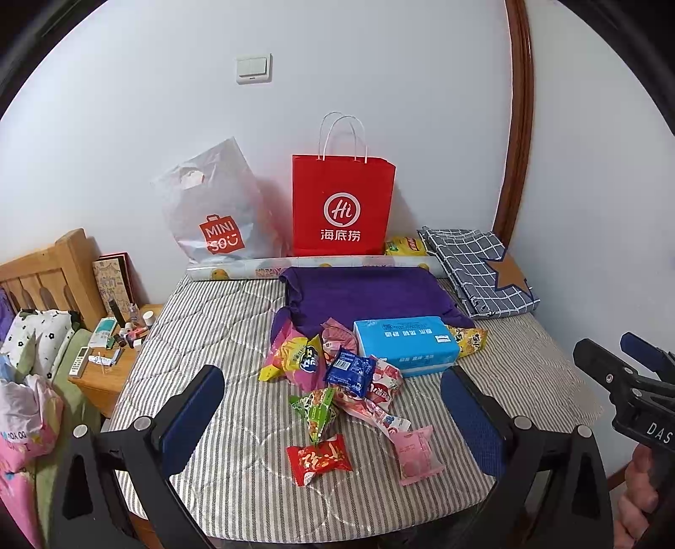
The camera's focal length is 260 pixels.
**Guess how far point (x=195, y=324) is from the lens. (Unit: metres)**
Roughly 0.453 metres from the viewpoint.

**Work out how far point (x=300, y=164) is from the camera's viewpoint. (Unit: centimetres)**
Its depth is about 51.0 centimetres.

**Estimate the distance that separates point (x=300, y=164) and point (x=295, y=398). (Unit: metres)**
~0.459 metres

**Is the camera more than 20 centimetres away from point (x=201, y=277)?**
Yes

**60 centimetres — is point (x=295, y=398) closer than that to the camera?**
Yes

